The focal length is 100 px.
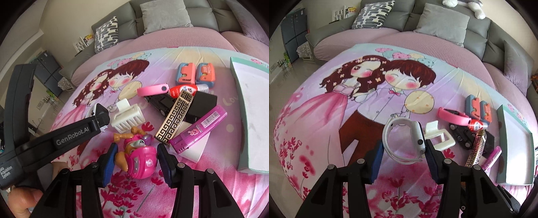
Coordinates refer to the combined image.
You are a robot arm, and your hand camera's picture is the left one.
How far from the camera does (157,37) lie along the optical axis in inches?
17.98

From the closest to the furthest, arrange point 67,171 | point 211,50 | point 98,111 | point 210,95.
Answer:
point 67,171
point 210,95
point 98,111
point 211,50

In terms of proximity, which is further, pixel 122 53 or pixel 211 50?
pixel 122 53

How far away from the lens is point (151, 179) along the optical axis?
11.8 centimetres

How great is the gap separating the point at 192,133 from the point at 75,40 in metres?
2.203

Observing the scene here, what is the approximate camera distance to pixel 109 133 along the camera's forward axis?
196mm

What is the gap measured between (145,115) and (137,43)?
586 mm

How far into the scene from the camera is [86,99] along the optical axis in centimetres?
32.5

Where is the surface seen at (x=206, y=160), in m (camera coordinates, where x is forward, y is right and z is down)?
(0.102, 0.090, 0.053)

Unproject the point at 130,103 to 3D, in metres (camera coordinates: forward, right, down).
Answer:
(0.223, -0.014, -0.033)

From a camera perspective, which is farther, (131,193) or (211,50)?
(211,50)

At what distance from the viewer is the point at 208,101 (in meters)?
0.119

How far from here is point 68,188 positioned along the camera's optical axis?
0.049m

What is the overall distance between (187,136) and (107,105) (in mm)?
208

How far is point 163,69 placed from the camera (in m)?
0.235

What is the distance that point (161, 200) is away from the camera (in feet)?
0.310

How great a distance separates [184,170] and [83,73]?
1.076 metres
